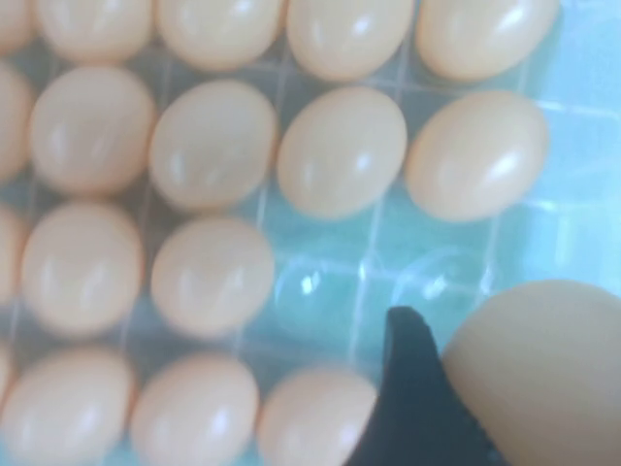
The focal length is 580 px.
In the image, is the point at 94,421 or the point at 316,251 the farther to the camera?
the point at 316,251

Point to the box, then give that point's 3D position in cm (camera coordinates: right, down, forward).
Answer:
(320,287), at (0.8, 2.1, 25.1)

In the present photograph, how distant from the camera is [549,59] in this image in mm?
242

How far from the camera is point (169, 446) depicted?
21.3 centimetres

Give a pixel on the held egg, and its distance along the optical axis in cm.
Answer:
(543, 369), 10.2 cm

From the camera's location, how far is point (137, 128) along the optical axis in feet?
0.70

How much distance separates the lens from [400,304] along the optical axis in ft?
0.81

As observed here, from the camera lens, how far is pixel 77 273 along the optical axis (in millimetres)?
209

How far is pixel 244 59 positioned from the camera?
0.763 ft

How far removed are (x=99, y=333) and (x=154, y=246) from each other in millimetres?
46

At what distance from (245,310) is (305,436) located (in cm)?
5.0

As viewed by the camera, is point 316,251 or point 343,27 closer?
point 343,27

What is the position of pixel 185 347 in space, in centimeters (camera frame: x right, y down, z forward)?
(-5.1, 4.7, 25.5)

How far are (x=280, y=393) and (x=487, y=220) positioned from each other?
0.11 m

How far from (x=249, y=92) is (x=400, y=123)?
0.06m

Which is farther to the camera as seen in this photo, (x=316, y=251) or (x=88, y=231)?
(x=316, y=251)

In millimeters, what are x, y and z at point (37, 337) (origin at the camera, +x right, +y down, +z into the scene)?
(-116, 43, 259)

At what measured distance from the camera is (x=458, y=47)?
0.668 ft

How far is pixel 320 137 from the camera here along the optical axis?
0.667 feet
